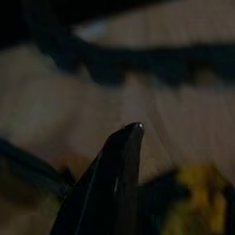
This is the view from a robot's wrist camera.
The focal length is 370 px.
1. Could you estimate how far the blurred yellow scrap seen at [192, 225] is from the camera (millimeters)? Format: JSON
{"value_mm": 185}
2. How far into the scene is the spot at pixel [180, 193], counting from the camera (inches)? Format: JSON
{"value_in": 7.8}
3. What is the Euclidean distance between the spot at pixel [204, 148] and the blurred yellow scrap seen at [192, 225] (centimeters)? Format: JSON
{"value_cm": 6.3}
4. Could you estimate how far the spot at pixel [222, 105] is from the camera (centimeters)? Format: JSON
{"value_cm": 25.8}
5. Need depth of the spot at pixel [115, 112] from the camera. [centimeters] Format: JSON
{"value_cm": 29.4}
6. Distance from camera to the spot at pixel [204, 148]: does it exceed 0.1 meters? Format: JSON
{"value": true}
